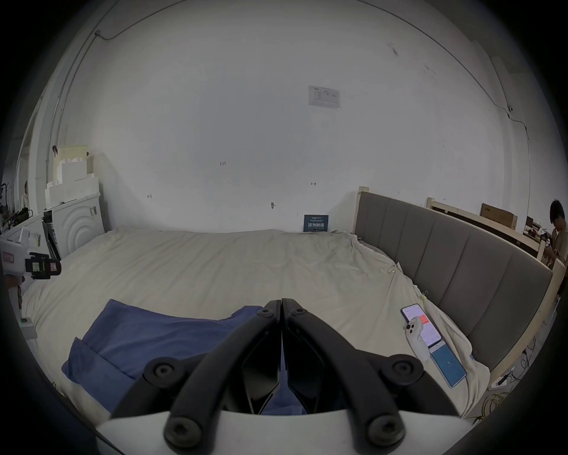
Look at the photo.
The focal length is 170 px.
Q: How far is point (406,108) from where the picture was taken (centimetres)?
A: 92.8 centimetres.
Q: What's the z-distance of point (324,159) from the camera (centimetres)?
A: 105.9 centimetres.
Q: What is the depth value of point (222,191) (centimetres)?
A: 107.5 centimetres.
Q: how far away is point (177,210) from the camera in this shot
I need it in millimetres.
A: 1085 millimetres.
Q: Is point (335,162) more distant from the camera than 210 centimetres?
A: Nope.
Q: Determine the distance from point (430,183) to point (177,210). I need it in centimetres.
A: 217.9 centimetres.
